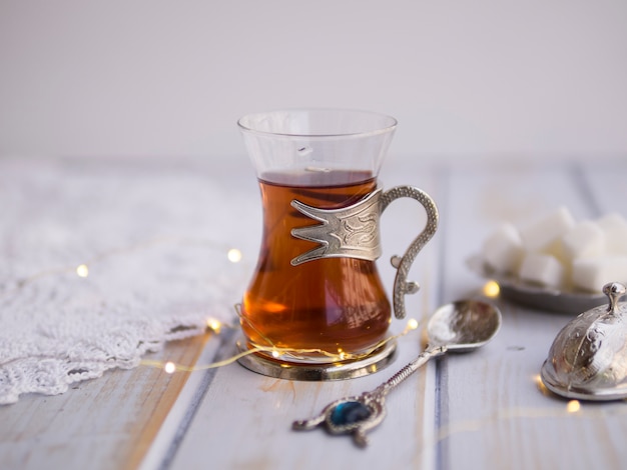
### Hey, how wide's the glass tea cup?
6.2 centimeters

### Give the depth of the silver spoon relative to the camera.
49.1 centimeters

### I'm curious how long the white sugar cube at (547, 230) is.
2.4 centimeters

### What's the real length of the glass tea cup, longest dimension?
9.5 centimeters

